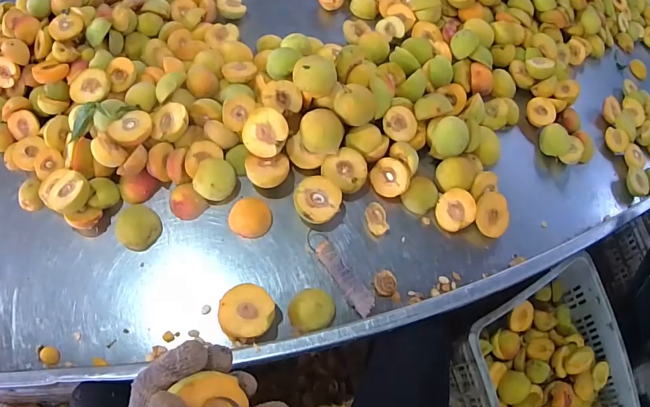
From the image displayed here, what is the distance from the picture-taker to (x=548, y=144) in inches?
26.86

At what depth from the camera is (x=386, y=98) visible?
25.42 inches

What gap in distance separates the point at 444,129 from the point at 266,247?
318 millimetres

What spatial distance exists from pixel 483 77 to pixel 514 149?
0.144 metres

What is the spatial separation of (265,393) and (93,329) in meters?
0.423

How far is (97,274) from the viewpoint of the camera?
0.543 m

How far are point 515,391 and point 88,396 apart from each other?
2.417 feet

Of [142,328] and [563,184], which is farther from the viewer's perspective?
[563,184]

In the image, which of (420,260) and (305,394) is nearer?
(420,260)

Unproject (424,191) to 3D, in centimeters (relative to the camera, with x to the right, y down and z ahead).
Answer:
(15.8, -1.7, 63.6)

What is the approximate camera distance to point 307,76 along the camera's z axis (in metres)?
0.599

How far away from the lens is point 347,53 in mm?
658

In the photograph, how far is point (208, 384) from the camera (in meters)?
0.257

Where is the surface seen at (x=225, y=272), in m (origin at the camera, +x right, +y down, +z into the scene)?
(-0.138, 0.098, 0.568)

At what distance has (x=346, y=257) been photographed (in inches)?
23.24

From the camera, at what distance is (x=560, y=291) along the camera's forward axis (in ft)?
2.796

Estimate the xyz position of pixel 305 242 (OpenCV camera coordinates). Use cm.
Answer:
(-2.7, 5.6, 59.4)

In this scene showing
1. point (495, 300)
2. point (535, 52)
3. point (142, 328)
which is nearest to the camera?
point (142, 328)

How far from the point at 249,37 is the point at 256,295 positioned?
1.958 feet

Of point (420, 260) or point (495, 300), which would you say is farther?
point (495, 300)

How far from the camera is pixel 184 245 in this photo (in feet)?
1.893

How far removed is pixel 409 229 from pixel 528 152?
315 millimetres

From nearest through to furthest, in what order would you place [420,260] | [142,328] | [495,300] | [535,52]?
[142,328], [420,260], [495,300], [535,52]
